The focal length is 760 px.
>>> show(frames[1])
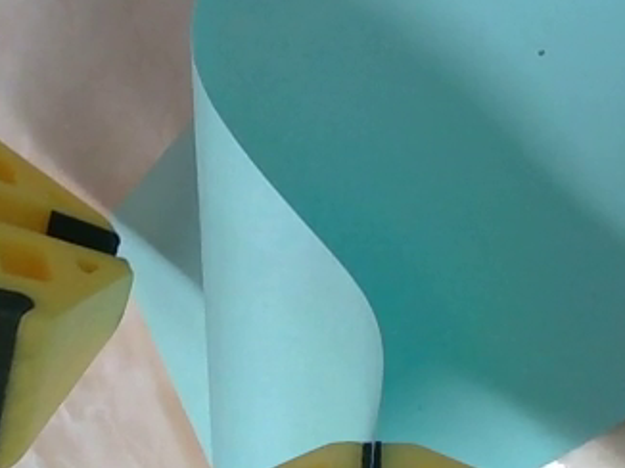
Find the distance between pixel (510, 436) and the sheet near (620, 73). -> 58mm
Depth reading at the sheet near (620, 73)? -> 106mm
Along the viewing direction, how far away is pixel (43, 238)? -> 139mm
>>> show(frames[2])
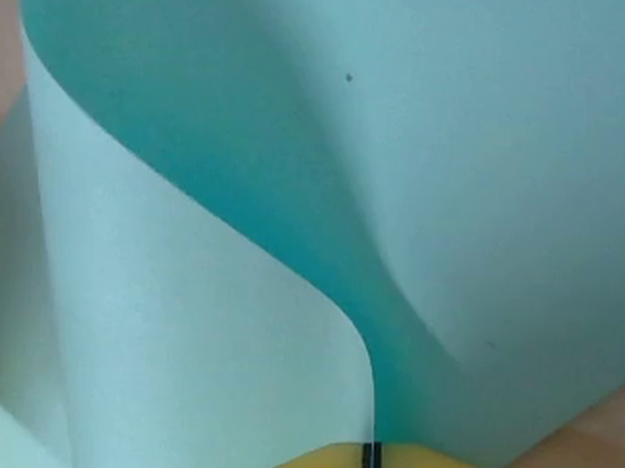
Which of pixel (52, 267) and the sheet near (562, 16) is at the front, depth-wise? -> the sheet near (562, 16)
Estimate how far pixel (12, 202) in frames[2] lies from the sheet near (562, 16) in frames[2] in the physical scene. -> 102mm
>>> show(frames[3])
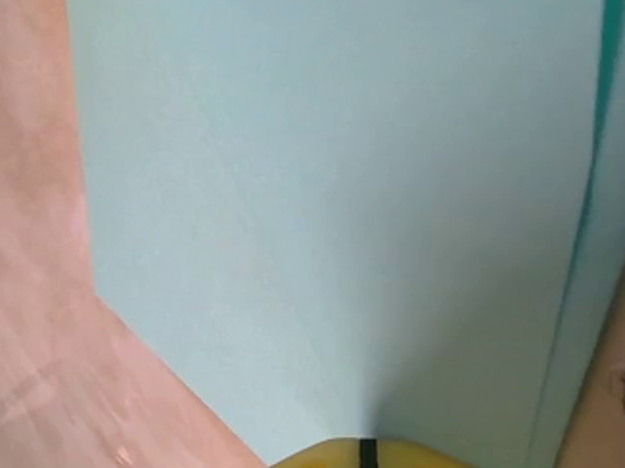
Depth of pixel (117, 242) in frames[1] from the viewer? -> 161mm
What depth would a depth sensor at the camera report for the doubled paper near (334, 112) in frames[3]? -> 80mm
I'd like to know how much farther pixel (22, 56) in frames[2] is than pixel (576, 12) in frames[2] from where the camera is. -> 54mm
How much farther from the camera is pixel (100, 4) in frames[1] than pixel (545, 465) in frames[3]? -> 110mm
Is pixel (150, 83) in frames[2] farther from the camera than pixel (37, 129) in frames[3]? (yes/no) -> no
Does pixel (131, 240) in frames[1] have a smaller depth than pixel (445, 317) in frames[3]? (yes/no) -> no
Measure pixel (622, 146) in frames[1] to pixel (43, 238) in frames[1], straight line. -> 99mm
